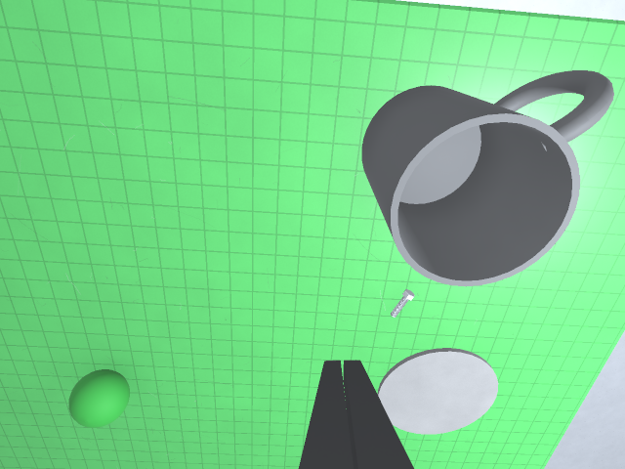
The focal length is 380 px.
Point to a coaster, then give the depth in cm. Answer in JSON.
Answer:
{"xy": [437, 391], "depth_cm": 33.0}

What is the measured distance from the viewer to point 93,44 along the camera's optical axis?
0.207 meters

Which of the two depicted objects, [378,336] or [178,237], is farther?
[378,336]

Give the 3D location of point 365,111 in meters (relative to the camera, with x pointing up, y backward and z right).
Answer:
(0.073, -0.225, 0.032)

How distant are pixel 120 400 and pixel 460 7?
1.153 ft

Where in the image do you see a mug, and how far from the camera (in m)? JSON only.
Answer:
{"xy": [479, 175], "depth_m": 0.230}

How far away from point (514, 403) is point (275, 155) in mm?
307

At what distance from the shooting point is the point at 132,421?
34.9 cm

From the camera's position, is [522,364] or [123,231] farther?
[522,364]

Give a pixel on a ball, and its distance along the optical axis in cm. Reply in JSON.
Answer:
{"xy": [99, 398], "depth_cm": 28.6}

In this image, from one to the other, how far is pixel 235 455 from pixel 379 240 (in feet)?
0.882

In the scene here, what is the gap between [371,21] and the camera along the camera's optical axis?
0.204 meters

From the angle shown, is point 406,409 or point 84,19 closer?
point 84,19

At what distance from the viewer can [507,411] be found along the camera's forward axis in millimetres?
349

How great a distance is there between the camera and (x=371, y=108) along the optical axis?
225mm

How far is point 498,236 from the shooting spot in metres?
0.188

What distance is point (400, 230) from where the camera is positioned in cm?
19.3

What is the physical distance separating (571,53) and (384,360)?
0.809 feet

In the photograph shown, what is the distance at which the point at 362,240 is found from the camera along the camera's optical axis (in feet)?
0.871

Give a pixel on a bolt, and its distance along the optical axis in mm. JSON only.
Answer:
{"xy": [402, 302], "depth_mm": 283}

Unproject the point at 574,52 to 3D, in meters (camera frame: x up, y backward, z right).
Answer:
(0.102, -0.212, 0.146)
